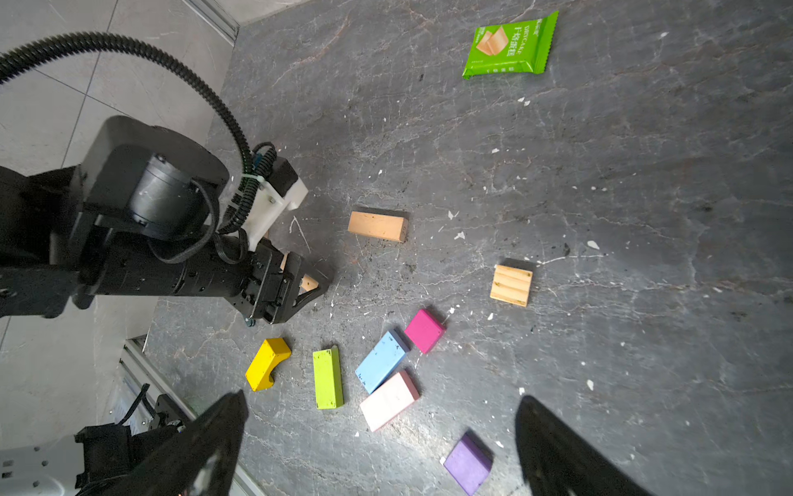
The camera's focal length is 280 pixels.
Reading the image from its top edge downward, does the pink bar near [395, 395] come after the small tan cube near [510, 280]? yes
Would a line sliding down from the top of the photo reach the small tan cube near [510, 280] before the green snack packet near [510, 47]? no
